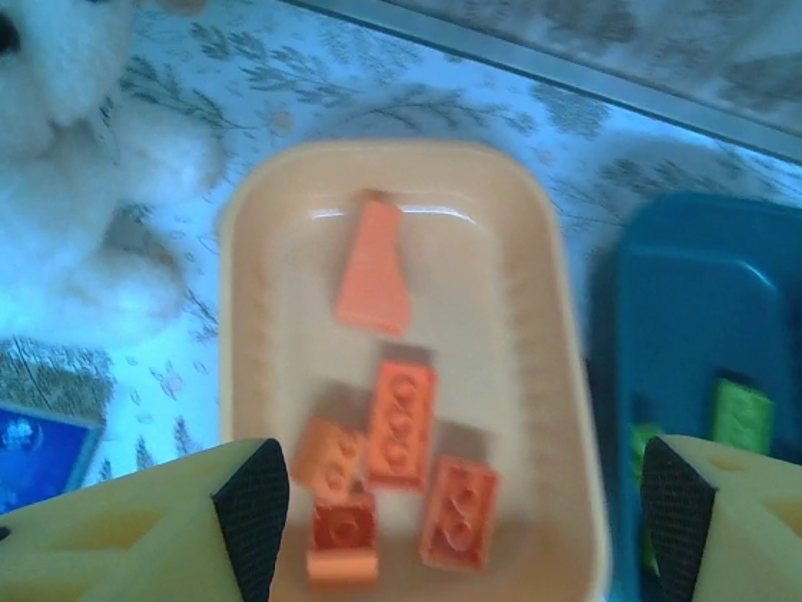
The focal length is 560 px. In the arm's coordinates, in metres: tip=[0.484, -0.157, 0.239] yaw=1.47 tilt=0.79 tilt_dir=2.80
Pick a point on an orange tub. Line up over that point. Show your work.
Orange tub: pixel (542, 287)
Where the gripper would land: (370, 445)
Offset right in the picture ≈ 0.086 m
Offset up in the picture ≈ 0.078 m
Picture right, in the arm's axes = (cos(yaw), sin(yaw)) = (cos(1.47), sin(1.47)) = (0.101, 0.995)
Picture up, in the arm's axes = (-sin(yaw), cos(yaw)) = (-0.995, 0.101)
Move = offset right × picture right + offset up × picture up = 0.086 × (0.101, 0.995) + 0.078 × (-0.995, 0.101) = (-0.069, 0.093) m
New position = tip + move = (0.484, -0.157) + (-0.069, 0.093) = (0.415, -0.064) m
Length of the move = √((-0.069)² + 0.093²) = 0.116 m
Lined up before moving (within 0.02 m)? 0.116 ≥ 0.02, so no
